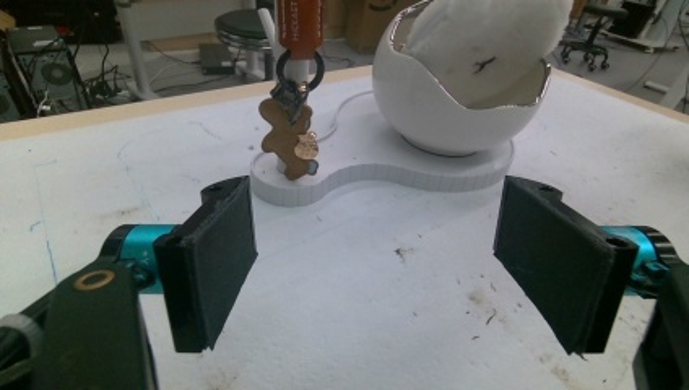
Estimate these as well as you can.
The distance between the lens and the gingerbread-man keychain at pixel (290, 140) is 23.4 cm.
The camera depth at the spot at pixel (606, 291) is 7.0 cm.
Between the spot at pixel (311, 273) and the spot at pixel (252, 173), the nearer to the camera turns out to be the spot at pixel (311, 273).
Measured from the camera, the closer of the spot at pixel (603, 307) and the spot at pixel (169, 207) is the spot at pixel (603, 307).
The spot at pixel (491, 277) appears at a camera distance of 21.7 cm.
Relative to the camera, the spot at pixel (462, 38) sits at a depth of 23.0 cm.
Taking depth into account, the gingerbread-man keychain at pixel (290, 140) and the spot at pixel (169, 207) are 9.2 cm apart.
